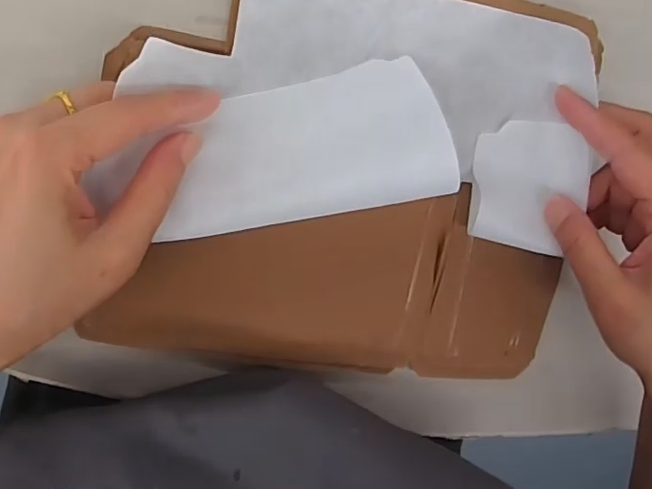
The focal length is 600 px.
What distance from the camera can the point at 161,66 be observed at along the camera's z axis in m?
0.22

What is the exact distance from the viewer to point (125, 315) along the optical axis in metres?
0.27

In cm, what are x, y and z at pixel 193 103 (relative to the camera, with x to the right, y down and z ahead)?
(-5.2, -5.5, 22.4)

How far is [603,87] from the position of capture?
0.945ft

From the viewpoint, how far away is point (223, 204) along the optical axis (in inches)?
9.20

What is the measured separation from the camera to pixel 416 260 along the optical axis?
0.29 meters

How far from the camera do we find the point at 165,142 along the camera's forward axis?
8.58 inches

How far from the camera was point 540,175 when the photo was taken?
0.906ft

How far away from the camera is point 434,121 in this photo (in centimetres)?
24.5

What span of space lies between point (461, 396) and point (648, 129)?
0.560ft

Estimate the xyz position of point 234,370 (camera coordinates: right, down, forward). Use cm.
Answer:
(-4.3, 6.3, 28.8)

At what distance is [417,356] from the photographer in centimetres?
30.9

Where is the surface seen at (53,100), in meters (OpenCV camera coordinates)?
(-0.099, -0.051, 0.196)
